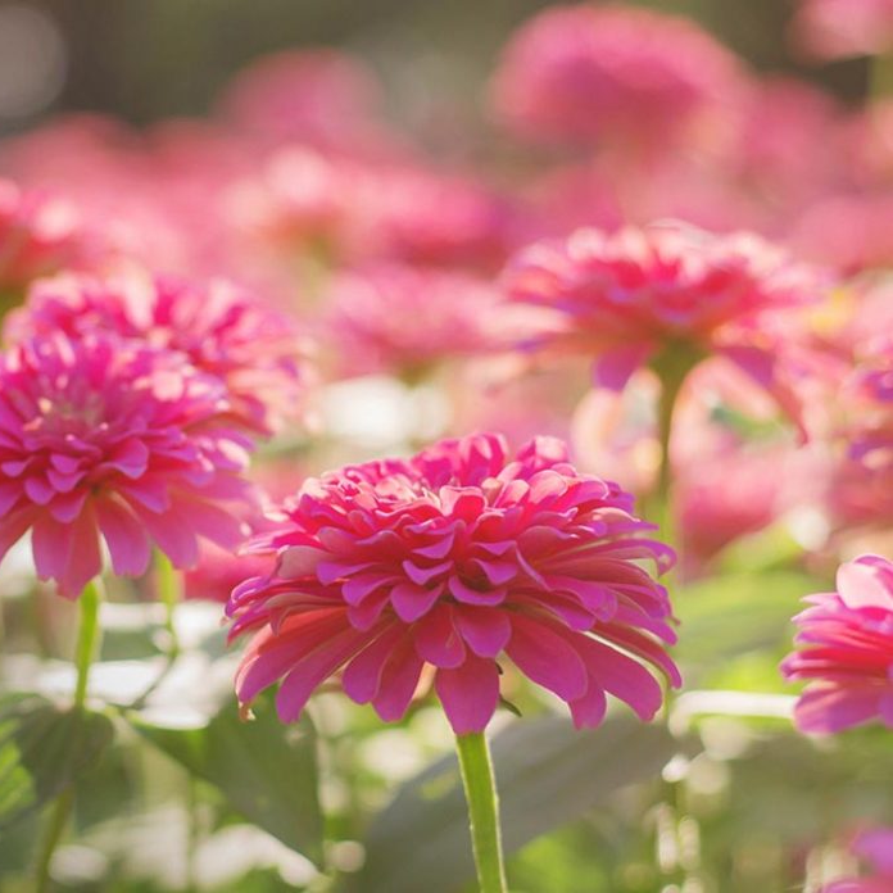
Of the magenta petal @ [547, 658] and the spot at pixel [232, 336], the shallower in depth is the magenta petal @ [547, 658].
Between the pink flower in focus @ [458, 585] and the green leaf @ [255, 770], the one that lies farther from the camera is the green leaf.
Relative to the spot at pixel [112, 552], the spot at pixel [31, 223] is further back by 16 centimeters.
The real-world distance between the green leaf @ [255, 770] and the pink flower in focus @ [458, 585] is approximately 9 centimeters.
